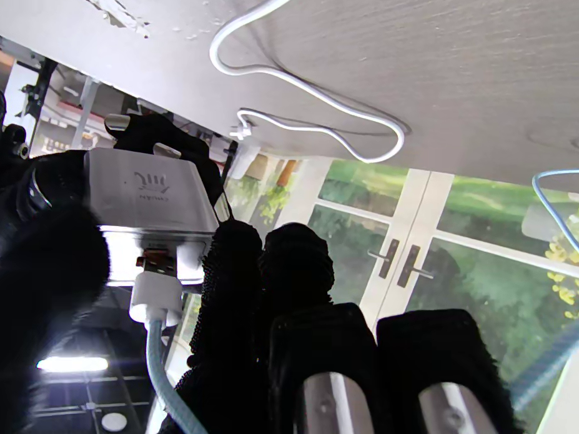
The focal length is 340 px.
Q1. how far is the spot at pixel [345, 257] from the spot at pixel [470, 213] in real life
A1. about 24.4 cm

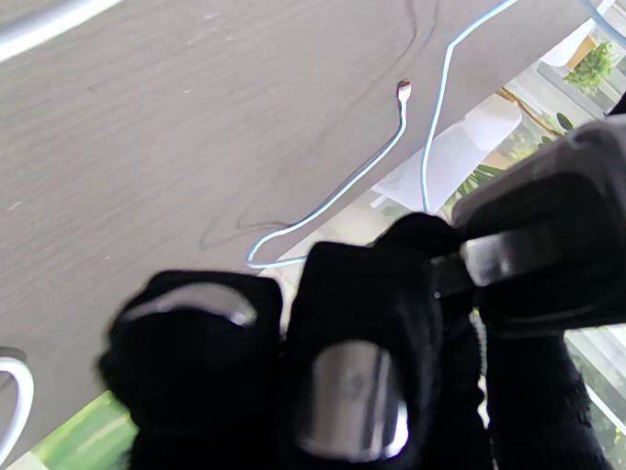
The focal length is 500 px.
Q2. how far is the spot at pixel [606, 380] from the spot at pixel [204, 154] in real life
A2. about 58.9 cm

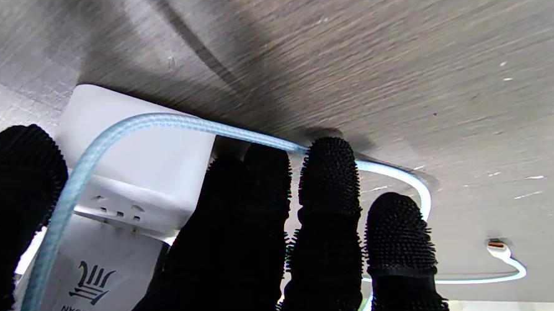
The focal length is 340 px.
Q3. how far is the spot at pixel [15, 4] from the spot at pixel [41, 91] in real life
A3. about 4.0 cm

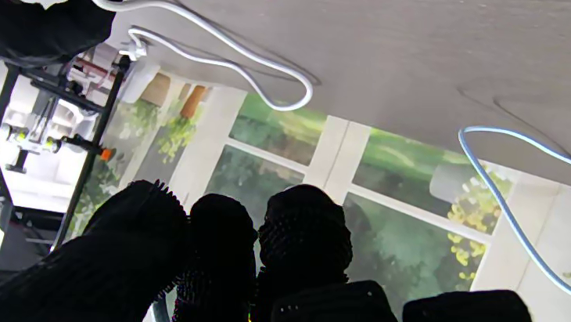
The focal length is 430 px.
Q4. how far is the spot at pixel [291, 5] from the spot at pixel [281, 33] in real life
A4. about 7.4 cm

